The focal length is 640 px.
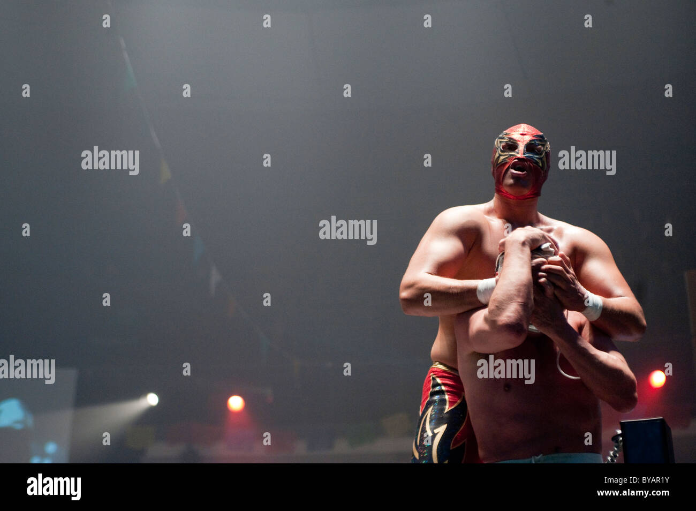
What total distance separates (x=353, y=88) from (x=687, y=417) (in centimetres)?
358

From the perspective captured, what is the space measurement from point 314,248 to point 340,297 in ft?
1.46

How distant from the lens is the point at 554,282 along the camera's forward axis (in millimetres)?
2533

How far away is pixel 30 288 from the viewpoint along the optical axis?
5.30 metres

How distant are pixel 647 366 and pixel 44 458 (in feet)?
15.4

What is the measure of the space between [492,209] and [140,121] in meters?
3.44

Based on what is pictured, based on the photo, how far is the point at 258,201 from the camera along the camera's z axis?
5281mm

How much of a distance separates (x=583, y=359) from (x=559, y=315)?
0.20 m

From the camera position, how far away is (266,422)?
5.07 metres

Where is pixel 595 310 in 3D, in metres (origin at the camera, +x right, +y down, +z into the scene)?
(0.99, 0.22, 2.59)

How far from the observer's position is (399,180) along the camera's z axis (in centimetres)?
523

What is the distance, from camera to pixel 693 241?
4.98 m

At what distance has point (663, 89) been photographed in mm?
5055

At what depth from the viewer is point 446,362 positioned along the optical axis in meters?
3.04

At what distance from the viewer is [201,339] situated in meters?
5.22

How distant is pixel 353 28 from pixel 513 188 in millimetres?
2941

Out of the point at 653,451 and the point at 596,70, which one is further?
the point at 596,70

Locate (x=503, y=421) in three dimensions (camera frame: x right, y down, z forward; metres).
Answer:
(0.65, 0.70, 2.70)

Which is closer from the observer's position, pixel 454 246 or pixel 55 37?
pixel 454 246

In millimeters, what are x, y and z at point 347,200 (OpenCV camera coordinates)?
(-6, -442, 5199)

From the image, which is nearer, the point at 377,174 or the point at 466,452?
the point at 466,452
